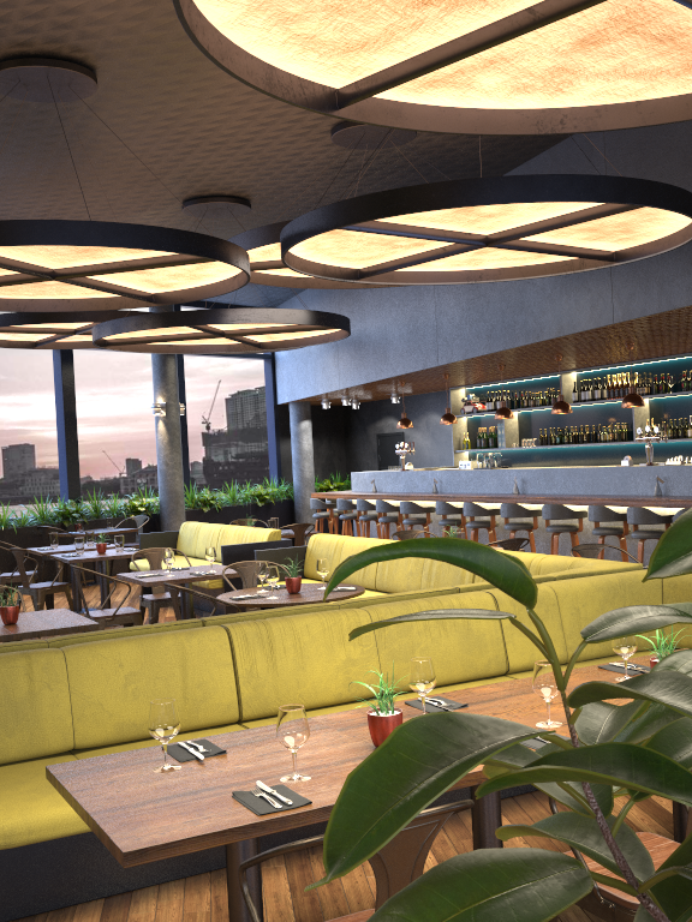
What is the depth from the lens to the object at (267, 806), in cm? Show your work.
Edges: (232, 794), (310, 803)
Real span across the view ≈ 21.3 cm
Span in pixels = √((310 − 232)² + (803 − 794)²) = 79 px
Focal length ≈ 1070 px
Distance = focal length × real span / span in pixels = 1070 × 21.3 / 79 = 288.5 cm
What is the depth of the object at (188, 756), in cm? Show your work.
Edges: (167, 754), (220, 747)
Real span across the view ≈ 16.9 cm
Span in pixels = √((220 − 167)² + (754 − 747)²) = 53 px
Distance = focal length × real span / span in pixels = 1070 × 16.9 / 53 = 341.2 cm
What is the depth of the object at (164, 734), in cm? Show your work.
Edges: (163, 700), (165, 772)
Real span across the view ≈ 21.6 cm
Span in pixels = √((165 − 163)² + (772 − 700)²) = 72 px
Distance = focal length × real span / span in pixels = 1070 × 21.6 / 72 = 321.0 cm
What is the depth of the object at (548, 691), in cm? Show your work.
Edges: (542, 661), (549, 729)
Real span across the view ≈ 22.7 cm
Span in pixels = √((549 − 542)² + (729 − 661)²) = 68 px
Distance = focal length × real span / span in pixels = 1070 × 22.7 / 68 = 357.2 cm
